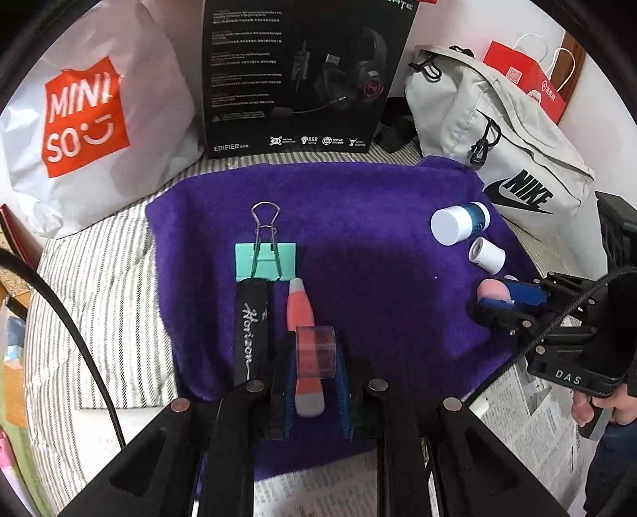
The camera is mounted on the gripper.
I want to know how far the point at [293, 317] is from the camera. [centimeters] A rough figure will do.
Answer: about 15 centimeters
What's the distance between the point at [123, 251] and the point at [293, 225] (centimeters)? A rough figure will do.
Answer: about 16 centimeters
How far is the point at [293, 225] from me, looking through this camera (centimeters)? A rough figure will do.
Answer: about 20 centimeters
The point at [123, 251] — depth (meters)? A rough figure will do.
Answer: about 0.17 meters
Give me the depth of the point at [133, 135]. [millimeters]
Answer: about 128 millimeters
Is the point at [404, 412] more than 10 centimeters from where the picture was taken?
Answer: no
